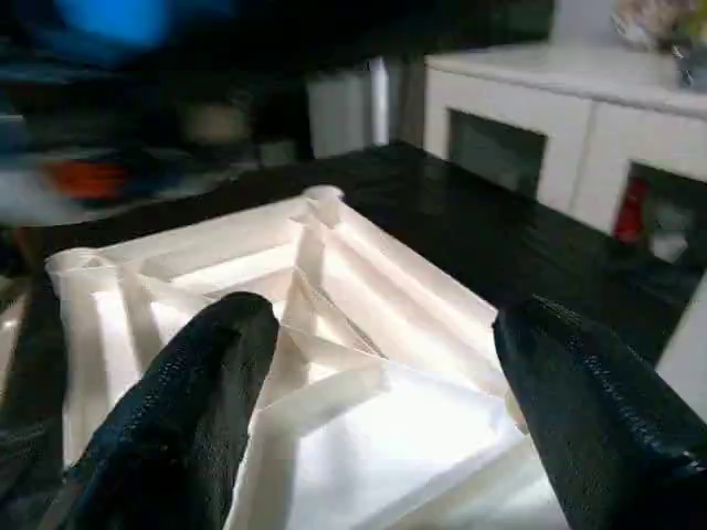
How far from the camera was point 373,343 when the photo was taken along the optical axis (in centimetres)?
41.6

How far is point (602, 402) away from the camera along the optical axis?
0.222ft

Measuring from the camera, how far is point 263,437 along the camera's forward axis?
327 millimetres

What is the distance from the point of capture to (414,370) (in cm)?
39.4

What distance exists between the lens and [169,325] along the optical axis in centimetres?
43.1

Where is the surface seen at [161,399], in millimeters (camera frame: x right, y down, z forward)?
(-28, 19, 64)

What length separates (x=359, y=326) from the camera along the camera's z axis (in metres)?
0.432

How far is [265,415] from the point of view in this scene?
32.7 centimetres

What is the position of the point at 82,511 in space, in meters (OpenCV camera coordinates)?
(-0.032, 0.028, 0.051)

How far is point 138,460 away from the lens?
55 millimetres
